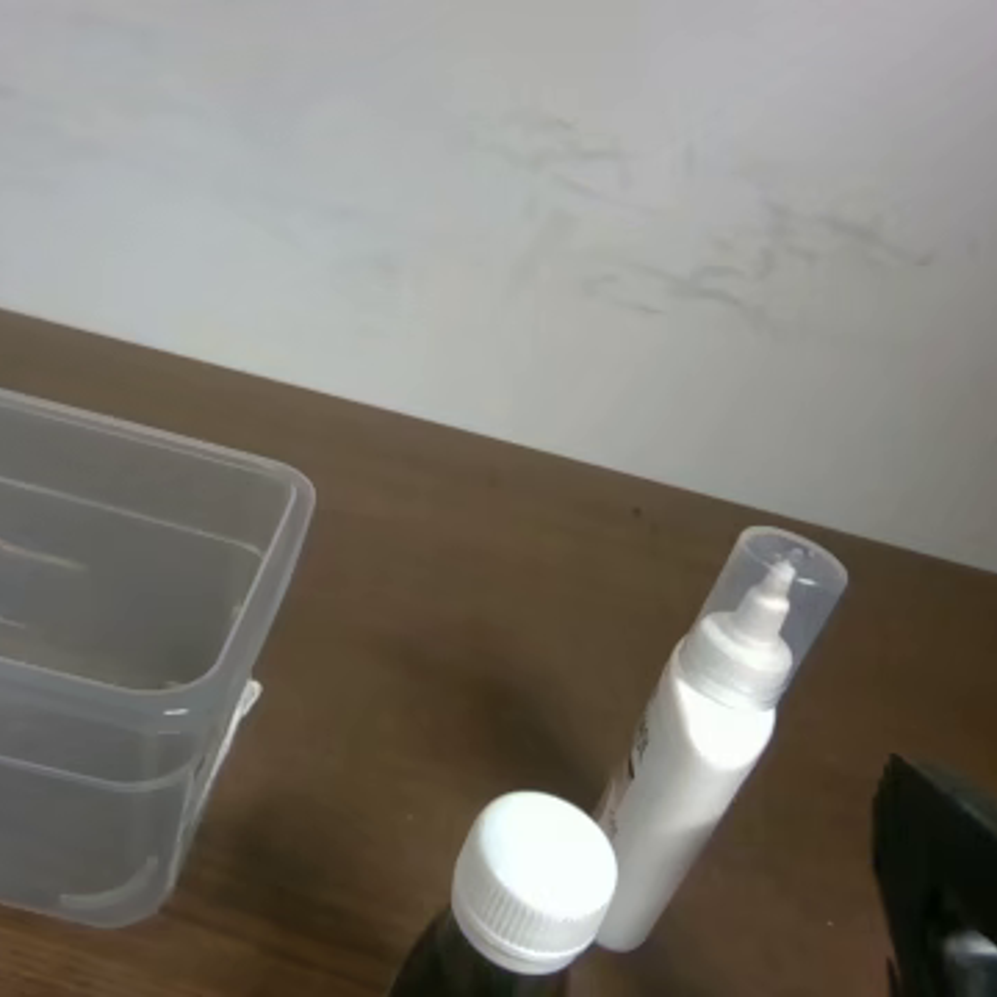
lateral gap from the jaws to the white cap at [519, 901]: right: 0.027 metres
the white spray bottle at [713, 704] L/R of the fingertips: right
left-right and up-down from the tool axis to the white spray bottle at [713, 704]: right: 0.092 metres / down: 0.081 metres
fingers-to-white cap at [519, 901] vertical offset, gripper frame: down: 0.063 metres
